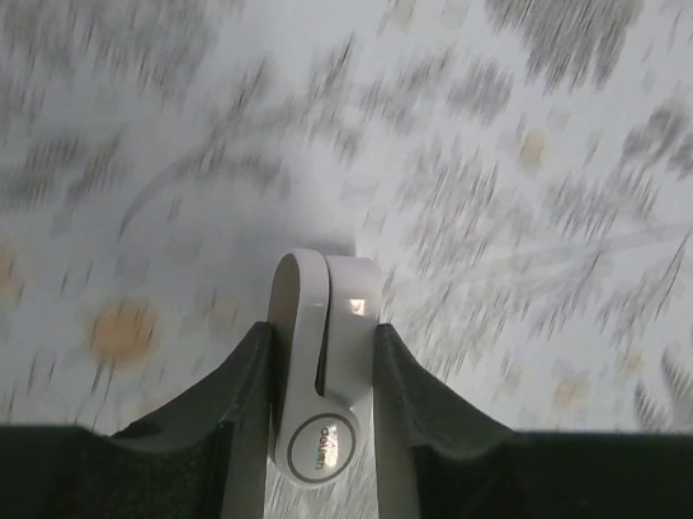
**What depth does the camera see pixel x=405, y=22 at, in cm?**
About 14.8 centimetres from the camera.

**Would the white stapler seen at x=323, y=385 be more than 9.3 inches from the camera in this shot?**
no

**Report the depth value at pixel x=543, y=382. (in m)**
Its depth is about 0.188 metres.

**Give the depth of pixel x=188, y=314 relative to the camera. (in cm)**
It's roughly 14.5 centimetres from the lens.

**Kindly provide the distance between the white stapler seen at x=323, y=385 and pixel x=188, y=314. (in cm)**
Estimated: 4.6 centimetres.

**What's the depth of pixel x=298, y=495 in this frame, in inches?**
The camera is 6.6 inches from pixel x=298, y=495.

